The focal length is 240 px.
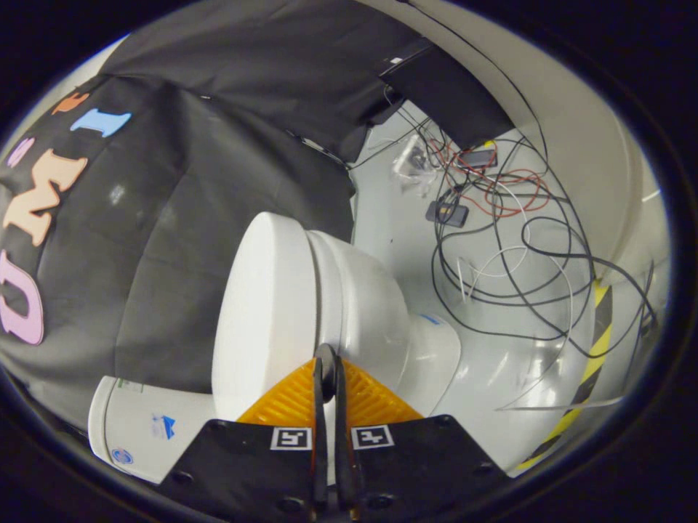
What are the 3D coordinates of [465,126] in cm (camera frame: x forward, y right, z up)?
(48.2, 32.3, 41.8)

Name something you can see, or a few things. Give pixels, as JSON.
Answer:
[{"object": "bowl", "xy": [382, 305]}, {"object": "toilet lid", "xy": [265, 305]}, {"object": "tank", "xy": [147, 428]}]

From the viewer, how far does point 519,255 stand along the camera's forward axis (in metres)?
0.393

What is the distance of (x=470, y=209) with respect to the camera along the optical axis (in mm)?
533

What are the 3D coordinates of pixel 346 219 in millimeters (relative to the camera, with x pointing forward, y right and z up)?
(1073, -10, 223)

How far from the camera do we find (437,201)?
626 mm

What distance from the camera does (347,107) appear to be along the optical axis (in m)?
0.949

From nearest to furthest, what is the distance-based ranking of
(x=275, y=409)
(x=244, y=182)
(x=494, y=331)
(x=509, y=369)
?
1. (x=275, y=409)
2. (x=509, y=369)
3. (x=494, y=331)
4. (x=244, y=182)

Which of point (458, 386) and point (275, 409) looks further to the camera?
point (458, 386)

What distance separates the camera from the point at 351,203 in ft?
3.637

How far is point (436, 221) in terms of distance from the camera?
2.018 ft

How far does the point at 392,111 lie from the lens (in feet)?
3.264

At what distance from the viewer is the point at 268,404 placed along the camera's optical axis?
8.6 centimetres

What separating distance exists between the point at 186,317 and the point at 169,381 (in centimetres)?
25.4

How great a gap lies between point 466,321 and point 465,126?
0.564m

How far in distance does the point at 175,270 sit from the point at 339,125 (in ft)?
3.395

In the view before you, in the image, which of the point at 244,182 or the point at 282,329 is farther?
the point at 244,182

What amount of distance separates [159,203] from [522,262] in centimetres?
97.3
